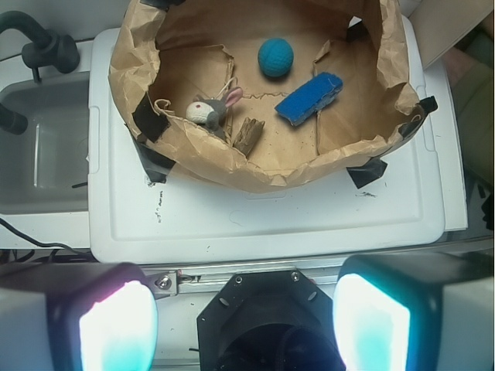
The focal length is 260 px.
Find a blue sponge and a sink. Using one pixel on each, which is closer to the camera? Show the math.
Blue sponge: pixel (310, 97), depth ~ 27.1 cm
Sink: pixel (39, 146), depth ~ 32.0 cm
Compare the depths: 27.1 < 32.0
Closer: blue sponge
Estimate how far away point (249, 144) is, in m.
0.281
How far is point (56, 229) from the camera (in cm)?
30.1
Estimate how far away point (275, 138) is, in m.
0.298
